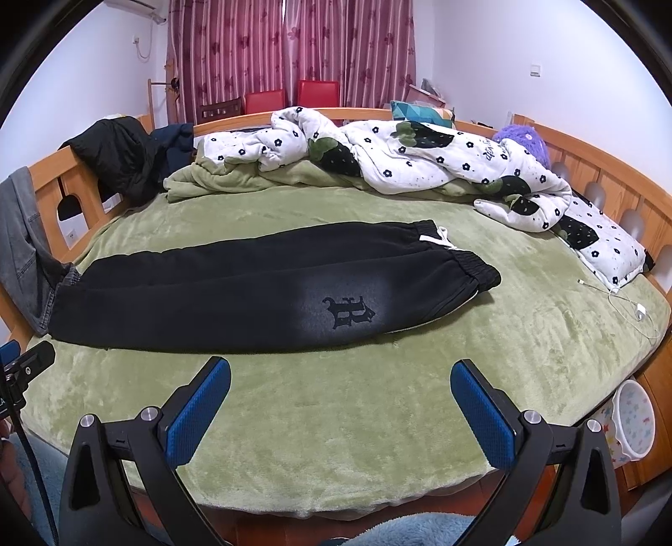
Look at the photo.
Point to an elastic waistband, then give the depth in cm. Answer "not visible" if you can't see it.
[479, 273], 38.8 cm
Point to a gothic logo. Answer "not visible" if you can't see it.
[348, 313]
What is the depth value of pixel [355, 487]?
21.1 cm
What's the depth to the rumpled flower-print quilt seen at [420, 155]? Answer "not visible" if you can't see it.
72.9 cm
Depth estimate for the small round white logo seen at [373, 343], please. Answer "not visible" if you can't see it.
not visible
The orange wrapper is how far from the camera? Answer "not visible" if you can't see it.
not visible
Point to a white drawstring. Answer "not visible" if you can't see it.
[442, 241]
